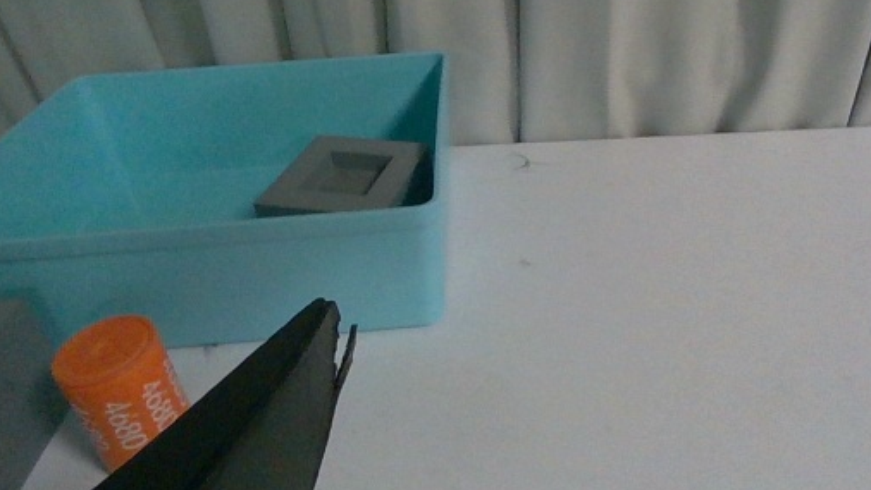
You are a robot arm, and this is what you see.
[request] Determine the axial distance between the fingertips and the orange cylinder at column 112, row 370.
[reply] About 152 mm
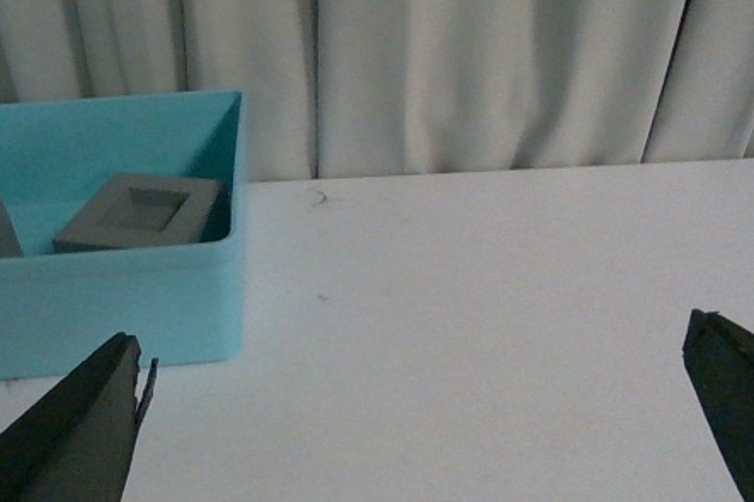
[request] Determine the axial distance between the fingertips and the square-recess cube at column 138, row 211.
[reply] About 332 mm
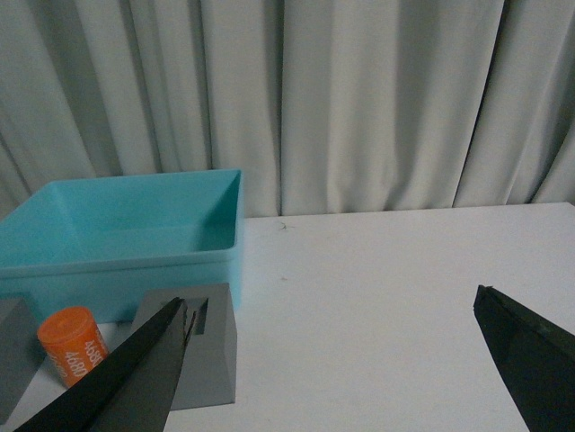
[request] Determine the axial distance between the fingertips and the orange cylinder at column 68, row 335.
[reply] About 152 mm
